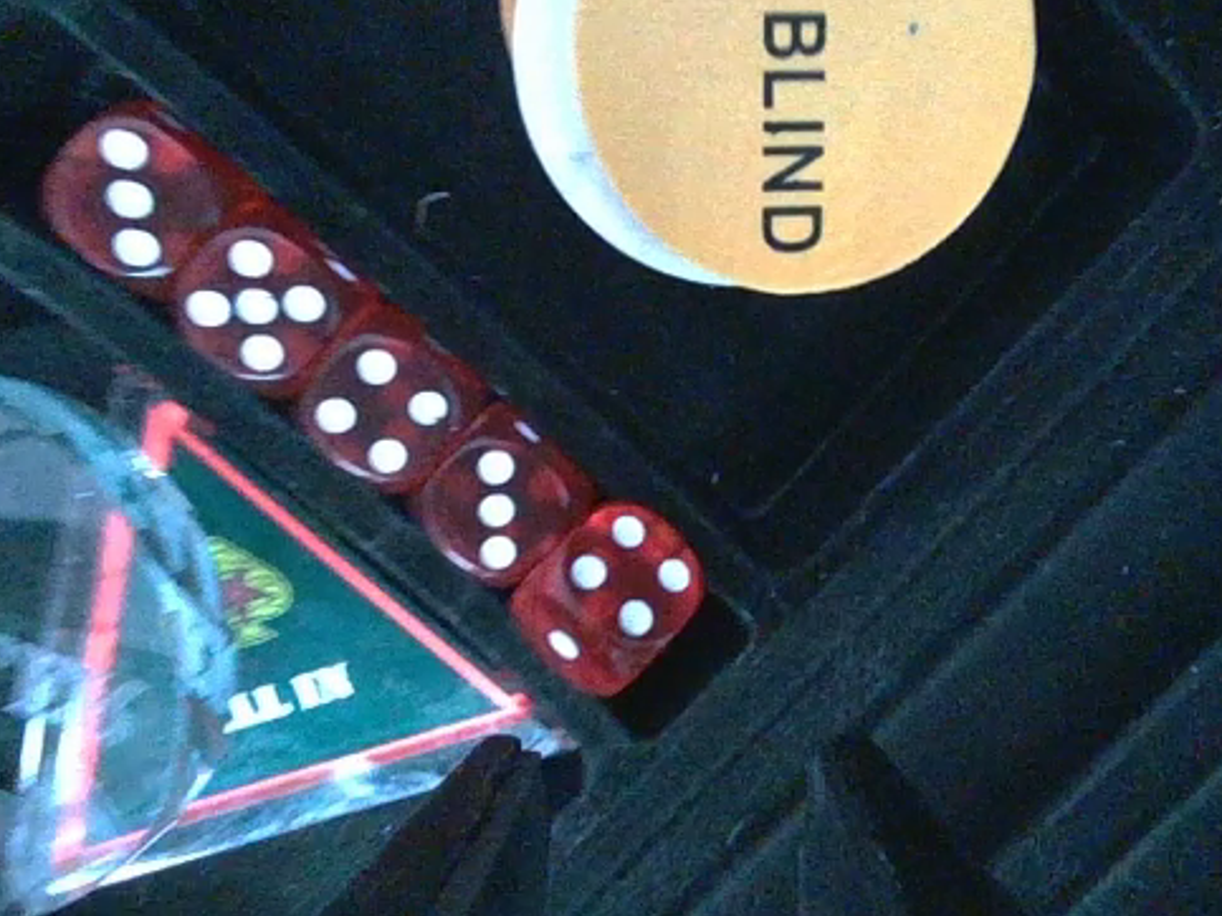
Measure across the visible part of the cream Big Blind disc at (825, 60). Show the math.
Physical size ≈ 5.3 cm
Endpoints: (514, 60), (1033, 60)
Size in the image = 1033 - 514 = 519 px
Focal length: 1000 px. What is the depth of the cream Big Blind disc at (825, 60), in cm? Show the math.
Distance = focal length * physical size / size in the image = 1000 * 5.3 / 519 = 10.2 cm
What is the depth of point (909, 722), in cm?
13.7
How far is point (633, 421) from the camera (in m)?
0.124
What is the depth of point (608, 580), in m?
0.113
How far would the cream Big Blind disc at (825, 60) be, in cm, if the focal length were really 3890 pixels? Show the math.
Distance = focal length * physical size / size in the image = 3890 * 5.3 / 519 = 39.7 cm
